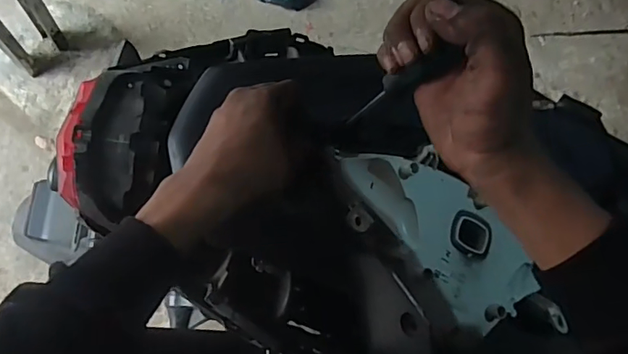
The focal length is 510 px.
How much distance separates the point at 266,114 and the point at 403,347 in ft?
0.672

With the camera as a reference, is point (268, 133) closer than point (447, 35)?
No

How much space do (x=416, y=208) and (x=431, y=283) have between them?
5.8 cm

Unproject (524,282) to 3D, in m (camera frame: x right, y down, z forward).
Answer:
(0.176, 0.087, 0.455)

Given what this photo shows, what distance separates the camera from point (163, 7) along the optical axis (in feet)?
5.139

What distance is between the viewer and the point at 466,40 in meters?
0.269

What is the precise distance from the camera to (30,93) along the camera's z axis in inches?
54.71

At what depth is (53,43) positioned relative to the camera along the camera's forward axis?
1.396 metres

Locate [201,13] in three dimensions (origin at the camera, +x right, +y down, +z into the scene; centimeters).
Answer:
(-36.3, -52.7, 156.5)

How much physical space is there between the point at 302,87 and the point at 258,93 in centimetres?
28.1

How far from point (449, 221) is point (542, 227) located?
128 mm

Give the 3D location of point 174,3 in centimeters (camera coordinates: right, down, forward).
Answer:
(-45.7, -56.3, 157.3)

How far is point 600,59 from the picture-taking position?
161.9cm

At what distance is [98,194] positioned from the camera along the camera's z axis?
440mm

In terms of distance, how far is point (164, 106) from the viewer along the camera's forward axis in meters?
0.495

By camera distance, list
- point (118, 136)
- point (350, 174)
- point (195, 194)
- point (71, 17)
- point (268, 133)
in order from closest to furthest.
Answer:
point (195, 194) < point (268, 133) < point (350, 174) < point (118, 136) < point (71, 17)

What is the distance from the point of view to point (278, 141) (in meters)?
0.355

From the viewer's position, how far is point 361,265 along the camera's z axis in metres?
0.422

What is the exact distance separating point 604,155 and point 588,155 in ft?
0.053

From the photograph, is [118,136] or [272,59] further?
[272,59]

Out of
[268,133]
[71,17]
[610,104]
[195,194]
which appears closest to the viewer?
[195,194]

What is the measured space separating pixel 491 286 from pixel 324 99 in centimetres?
31.5

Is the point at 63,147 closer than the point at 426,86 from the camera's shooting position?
No
